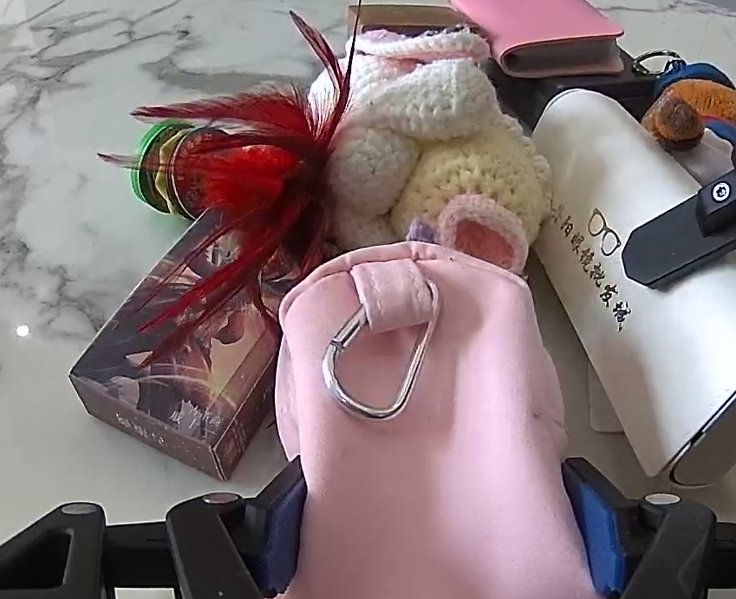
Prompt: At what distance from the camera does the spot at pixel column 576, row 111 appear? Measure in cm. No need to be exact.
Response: roughly 23 centimetres

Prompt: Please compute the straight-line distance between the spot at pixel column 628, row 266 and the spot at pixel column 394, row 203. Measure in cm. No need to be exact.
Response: roughly 8 centimetres

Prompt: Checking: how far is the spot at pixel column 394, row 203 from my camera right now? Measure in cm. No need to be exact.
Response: roughly 21 centimetres

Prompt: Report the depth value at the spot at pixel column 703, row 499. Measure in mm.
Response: roughly 187 millimetres

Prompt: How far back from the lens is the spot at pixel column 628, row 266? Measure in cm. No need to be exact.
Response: roughly 17 centimetres

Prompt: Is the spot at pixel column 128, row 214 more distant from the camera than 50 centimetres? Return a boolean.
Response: false

